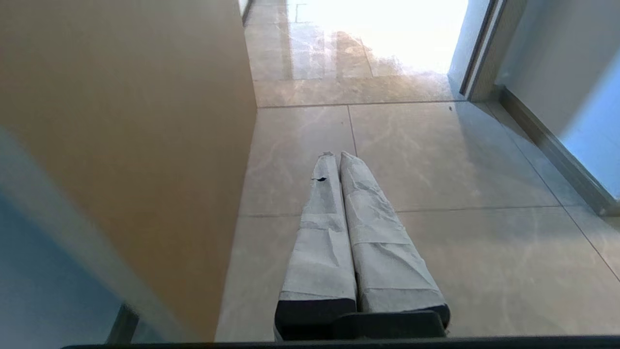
i need the depth for the floor tiles near (436, 160)
In cm, please. Return JSON.
=> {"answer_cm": 114.1}
What depth would a depth sensor at the camera report for the spot at (403, 191), in cm? Return JSON.
=> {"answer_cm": 103.8}
Depth of the spot at (77, 214) from the viewer, in cm? Return JSON.
=> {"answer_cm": 32.6}
